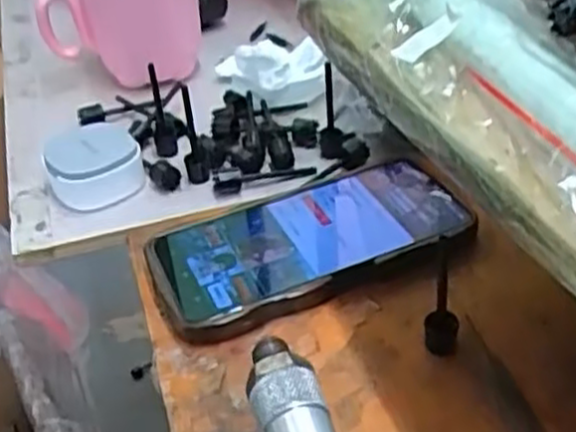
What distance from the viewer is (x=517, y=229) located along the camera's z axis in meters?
0.23

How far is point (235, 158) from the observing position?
47.6 cm

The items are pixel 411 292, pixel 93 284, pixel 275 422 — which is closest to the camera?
pixel 275 422

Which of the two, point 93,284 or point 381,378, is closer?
point 381,378

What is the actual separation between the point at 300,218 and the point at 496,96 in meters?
0.19

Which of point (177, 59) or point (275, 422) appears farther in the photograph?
point (177, 59)

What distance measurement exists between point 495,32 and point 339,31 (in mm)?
77

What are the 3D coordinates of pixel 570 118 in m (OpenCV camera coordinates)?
(0.082, -0.028, 0.224)

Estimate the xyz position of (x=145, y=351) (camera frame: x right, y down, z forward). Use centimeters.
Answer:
(-23.4, 22.3, 128.5)

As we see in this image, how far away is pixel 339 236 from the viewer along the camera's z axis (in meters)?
0.40

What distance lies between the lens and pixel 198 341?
0.37 metres

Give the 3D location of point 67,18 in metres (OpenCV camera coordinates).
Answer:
(-0.177, -0.159, 0.629)

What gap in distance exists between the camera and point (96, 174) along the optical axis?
1.485 ft

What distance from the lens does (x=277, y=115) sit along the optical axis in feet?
1.69

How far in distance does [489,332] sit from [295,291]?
9.4cm

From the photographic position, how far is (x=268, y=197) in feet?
1.46

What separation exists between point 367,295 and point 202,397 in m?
0.09

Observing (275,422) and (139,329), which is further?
(139,329)

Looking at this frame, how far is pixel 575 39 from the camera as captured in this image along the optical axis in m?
0.27

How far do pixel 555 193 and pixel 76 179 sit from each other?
0.31m

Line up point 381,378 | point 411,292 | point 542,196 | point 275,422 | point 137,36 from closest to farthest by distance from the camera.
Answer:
point 542,196 < point 275,422 < point 381,378 < point 411,292 < point 137,36

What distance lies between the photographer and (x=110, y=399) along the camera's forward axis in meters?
1.31

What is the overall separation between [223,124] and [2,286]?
642 millimetres
